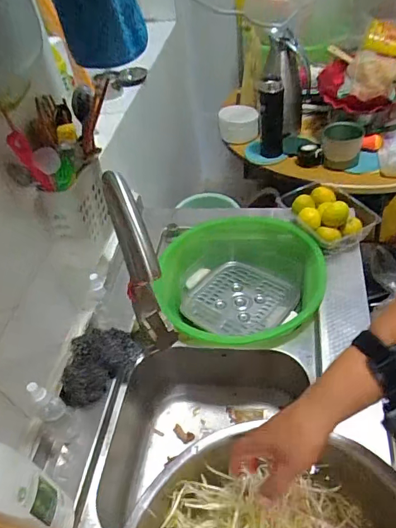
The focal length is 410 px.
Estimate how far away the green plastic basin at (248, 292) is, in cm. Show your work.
Opposite edges: (152, 285), (326, 285)
Physical size ≈ 38.5 cm
Apparent size = 326 - 152 = 174 px
Depth = focal length * physical size / apparent size = 410 * 38.5 / 174 = 90.7 cm
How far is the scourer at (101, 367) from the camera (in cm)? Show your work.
Opposite edges: (61, 399), (131, 334)
Physical size ≈ 17.1 cm
Apparent size = sqrt((131 - 61)^2 + (399 - 334)^2) = 96 px
Depth = focal length * physical size / apparent size = 410 * 17.1 / 96 = 73.0 cm
